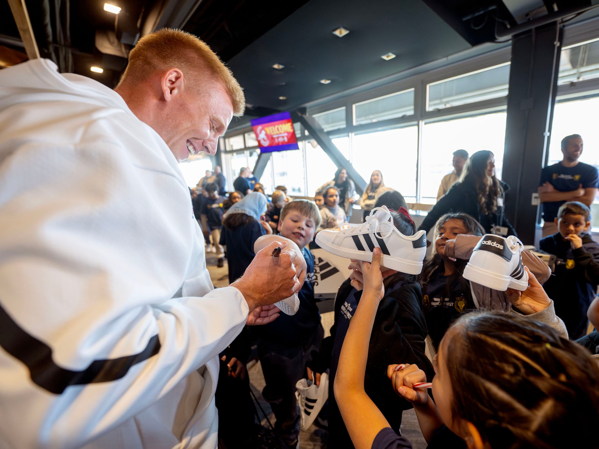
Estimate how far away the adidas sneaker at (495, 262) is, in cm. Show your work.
Opposite edges: (462, 274), (526, 274)
Physical span across the view ≈ 23.8 cm
Span in pixels = 526 - 462 = 64 px
Focal length ≈ 270 px
Distance from the camera = focal length · physical span / span in pixels = 270 · 23.8 / 64 = 100.4 cm
